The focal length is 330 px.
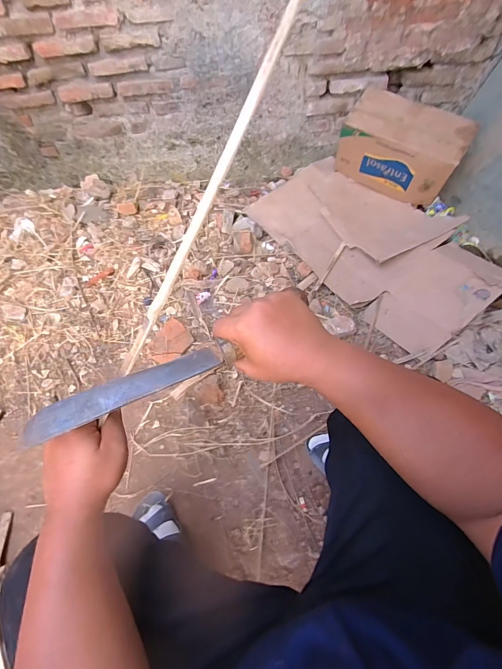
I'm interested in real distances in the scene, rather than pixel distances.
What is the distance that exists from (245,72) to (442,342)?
116.0 cm

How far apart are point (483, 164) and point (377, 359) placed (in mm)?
1209

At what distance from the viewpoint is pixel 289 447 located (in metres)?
0.88

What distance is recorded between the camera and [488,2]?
1089mm

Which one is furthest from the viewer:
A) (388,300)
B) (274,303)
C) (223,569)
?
(388,300)

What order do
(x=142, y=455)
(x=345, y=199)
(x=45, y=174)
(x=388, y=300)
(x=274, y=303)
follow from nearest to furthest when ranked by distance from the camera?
(x=274, y=303) → (x=142, y=455) → (x=388, y=300) → (x=345, y=199) → (x=45, y=174)

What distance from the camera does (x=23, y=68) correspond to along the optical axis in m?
1.23

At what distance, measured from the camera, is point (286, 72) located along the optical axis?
119.6 cm

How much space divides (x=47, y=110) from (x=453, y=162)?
4.994ft

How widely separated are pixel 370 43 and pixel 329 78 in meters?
0.16

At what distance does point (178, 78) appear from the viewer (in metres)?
1.28

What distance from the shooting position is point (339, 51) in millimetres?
1193

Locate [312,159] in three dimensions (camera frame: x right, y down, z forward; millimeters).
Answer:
(271, -771, 1470)

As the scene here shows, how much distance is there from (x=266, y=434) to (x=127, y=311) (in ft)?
2.05

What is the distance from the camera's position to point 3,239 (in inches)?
52.28

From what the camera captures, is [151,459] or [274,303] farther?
[151,459]

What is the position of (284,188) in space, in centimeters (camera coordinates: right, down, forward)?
(12.8, -56.5, 128.6)

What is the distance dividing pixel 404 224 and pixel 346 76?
61.8cm

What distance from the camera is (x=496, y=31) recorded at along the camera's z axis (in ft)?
3.75

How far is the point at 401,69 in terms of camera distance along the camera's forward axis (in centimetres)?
124.4

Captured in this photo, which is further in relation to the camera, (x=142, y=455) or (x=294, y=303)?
(x=142, y=455)

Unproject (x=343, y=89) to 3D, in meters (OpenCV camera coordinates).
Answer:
(0.356, -0.947, 1.285)
